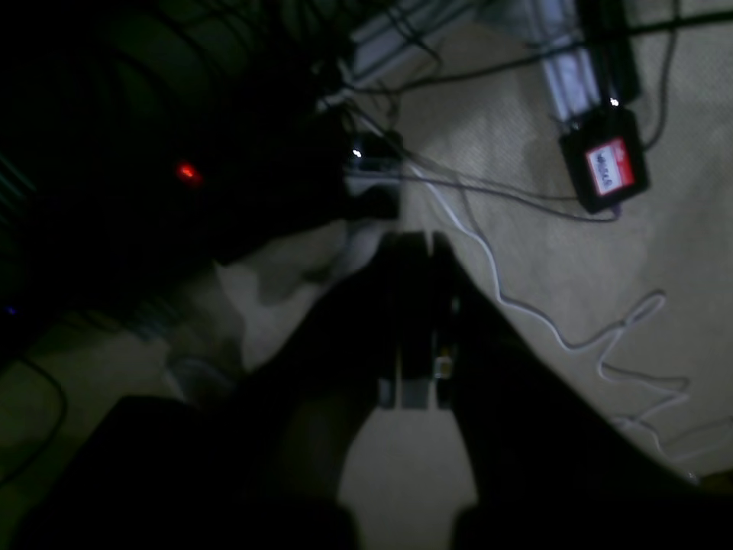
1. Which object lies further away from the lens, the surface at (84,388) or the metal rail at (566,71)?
The surface at (84,388).
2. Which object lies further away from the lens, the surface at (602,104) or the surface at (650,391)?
The surface at (650,391).
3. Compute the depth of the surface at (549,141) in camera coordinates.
60.3 cm.
